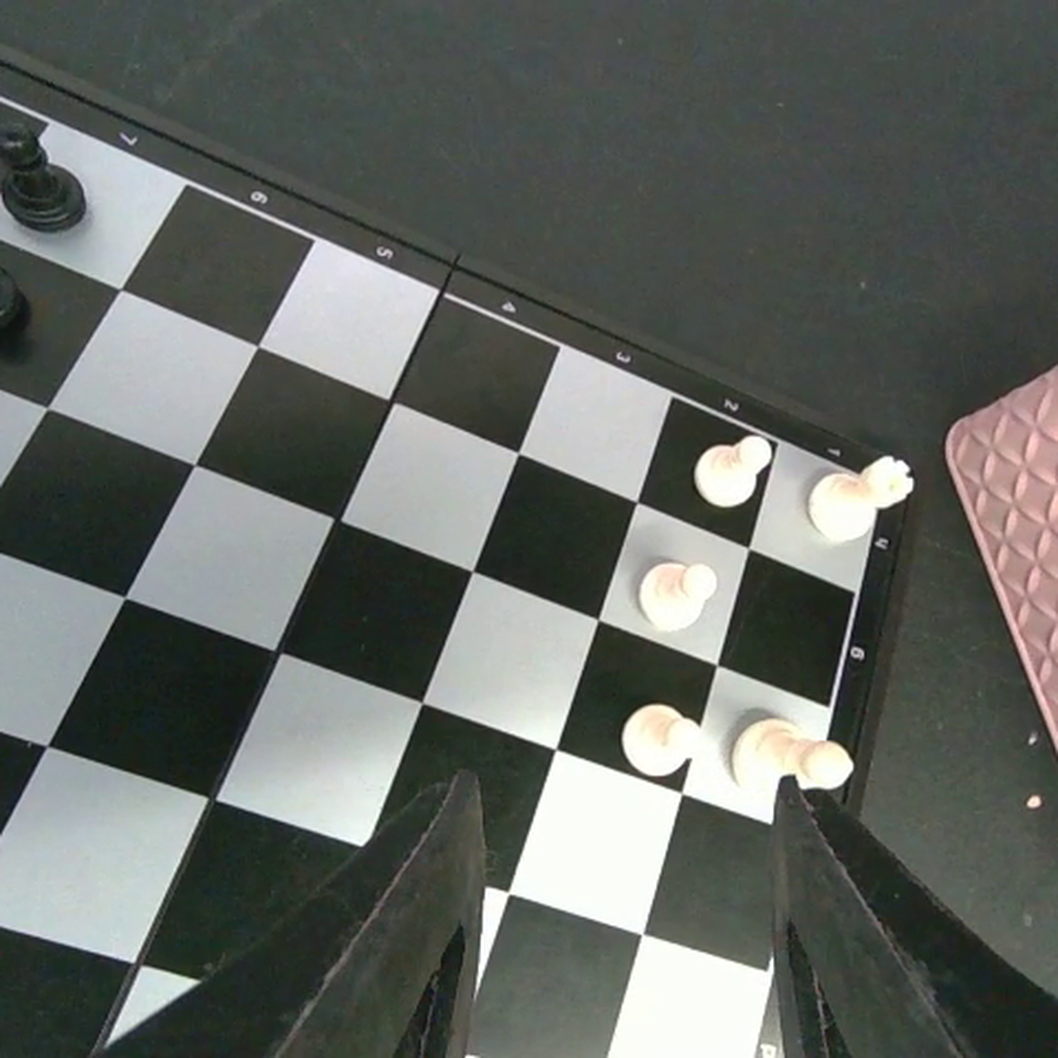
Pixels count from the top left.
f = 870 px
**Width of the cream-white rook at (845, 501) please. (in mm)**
14mm

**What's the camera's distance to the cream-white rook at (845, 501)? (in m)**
0.221m

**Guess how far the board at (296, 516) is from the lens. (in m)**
0.191m

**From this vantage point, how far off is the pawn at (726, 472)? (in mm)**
214mm

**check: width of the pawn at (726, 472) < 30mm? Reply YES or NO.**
YES

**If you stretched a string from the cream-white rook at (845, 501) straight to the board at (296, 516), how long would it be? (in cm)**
13.2cm

